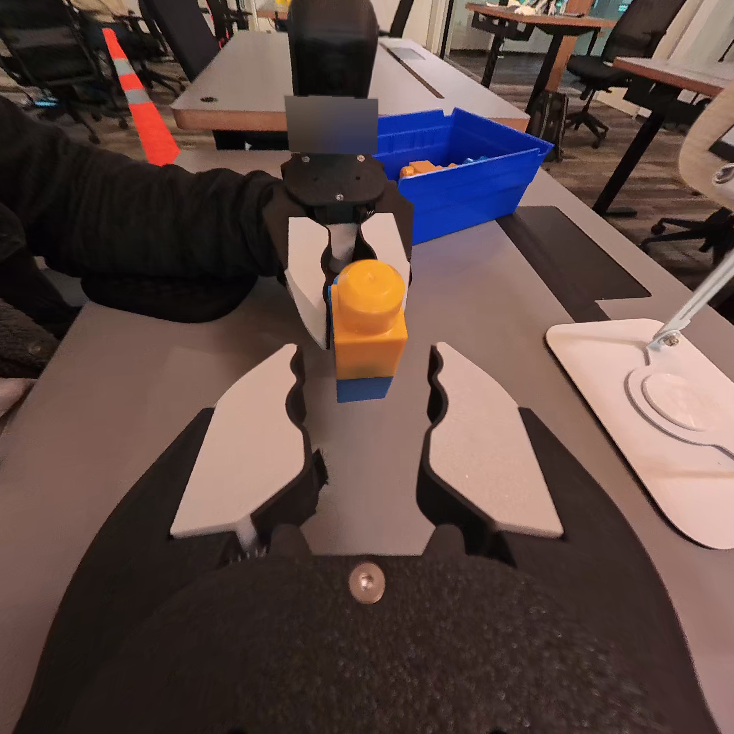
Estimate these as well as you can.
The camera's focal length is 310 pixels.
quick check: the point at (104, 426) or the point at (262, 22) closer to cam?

the point at (104, 426)

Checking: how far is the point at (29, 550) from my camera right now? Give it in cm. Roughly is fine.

Somewhere near 20 centimeters.

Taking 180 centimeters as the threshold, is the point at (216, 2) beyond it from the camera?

yes

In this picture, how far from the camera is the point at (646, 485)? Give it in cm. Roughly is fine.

24 centimeters or so.

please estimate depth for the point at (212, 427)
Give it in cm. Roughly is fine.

About 8 centimeters from the camera.

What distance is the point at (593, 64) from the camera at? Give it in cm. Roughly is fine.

The depth is 278 centimeters.

